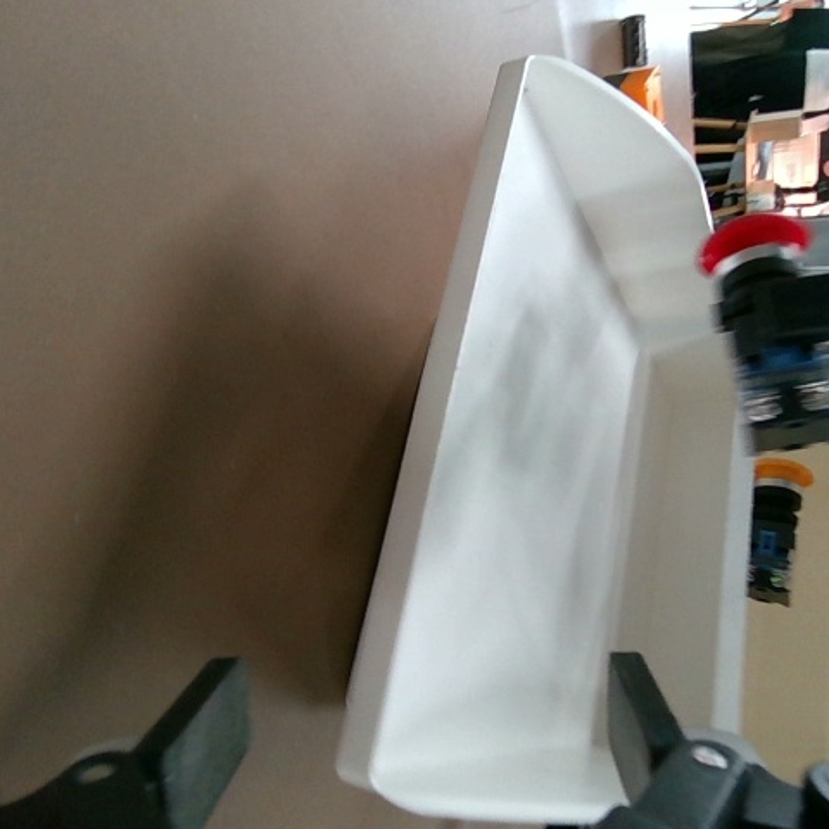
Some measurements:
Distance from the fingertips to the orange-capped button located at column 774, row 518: twenty-eight centimetres.
